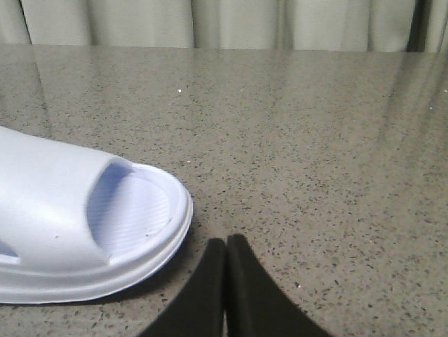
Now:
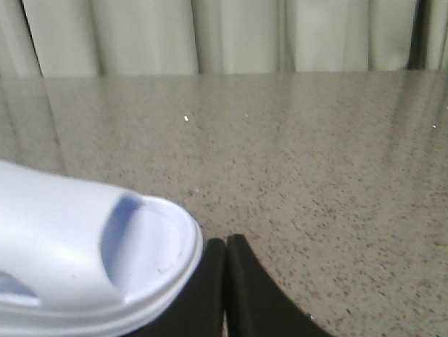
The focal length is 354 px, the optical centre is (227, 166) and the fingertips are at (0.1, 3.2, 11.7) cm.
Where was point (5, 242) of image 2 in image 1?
out of view
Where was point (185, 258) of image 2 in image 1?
[174, 225]
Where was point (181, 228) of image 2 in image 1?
[172, 196]
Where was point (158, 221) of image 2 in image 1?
[148, 189]
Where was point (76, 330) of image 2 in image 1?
[57, 290]
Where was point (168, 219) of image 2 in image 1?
[159, 186]
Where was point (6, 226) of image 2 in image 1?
out of view
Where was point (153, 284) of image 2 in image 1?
[139, 248]
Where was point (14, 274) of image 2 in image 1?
out of view
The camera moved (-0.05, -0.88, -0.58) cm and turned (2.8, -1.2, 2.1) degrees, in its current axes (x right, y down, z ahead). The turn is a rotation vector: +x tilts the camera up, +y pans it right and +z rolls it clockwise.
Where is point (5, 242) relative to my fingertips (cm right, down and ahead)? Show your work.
Match in image 1: out of view, so can't triangulate
Estimated depth ≈ 16.6 cm
Right of the camera = (x - centre x) × depth / focal length = (5 - 227) × 16.6 / 354 = -10.4 cm
Down from the camera = (y - centre y) × depth / focal length = (242 - 166) × 16.6 / 354 = 3.6 cm
From the fingertips = (right, down, depth) - fingertips = (-10.4, 3.6, 16.6) - (0.1, 3.2, 11.7) = (-10.5, 0.4, 4.9) cm
Is that point where the fingertips would close? no
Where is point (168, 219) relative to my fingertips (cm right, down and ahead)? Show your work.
Match in image 1: (159, 186)
Lens distortion: small
Without the rotation = (159, 186) rotated by (-2.8, 1.2, -2.1) degrees = (167, 206)
Disparity in y = 206 - 219 = -13 px
Pixels from centre = 206 - 166 = 40 px
Depth = (focal length × move down - pixels from centre × move ahead) / disparity = (354 × (-0.88) - 40 × (-0.58)) / (-13) = (-311.52 - (-23.2)) / (-13) = -288.32 / (-13) = 22.2 cm
Right of the camera = (x - centre x) × depth / focal length = (168 - 227) × 22.2 / 354 = -3.7 cm
Down from the camera = (y - centre y) × depth / focal length = (219 - 166) × 22.2 / 354 = 3.3 cm
From the fingertips = (right, down, depth) - fingertips = (-3.7, 3.3, 22.2) - (0.1, 3.2, 11.7) = (-3.8, 0.1, 10.5) cm
Is that point where the fingertips would close? no
